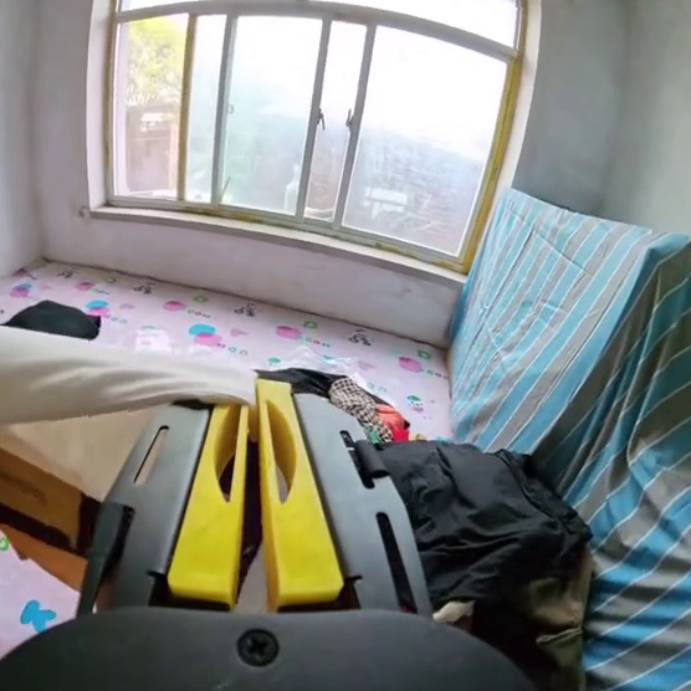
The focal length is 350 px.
depth to the point at (542, 517): 0.56m
the point at (252, 361) distance from the point at (5, 272): 1.91m
the point at (503, 168) → the point at (126, 276) length: 2.36m
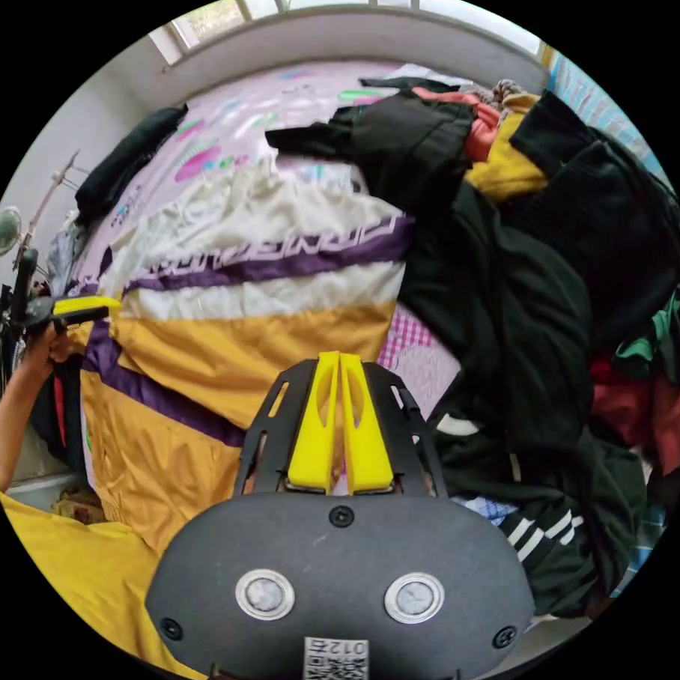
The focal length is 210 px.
depth to the point at (462, 205): 0.19m
the point at (284, 220) distance from the point at (329, 197): 0.07m
the point at (398, 211) → the point at (328, 166) length: 0.17m
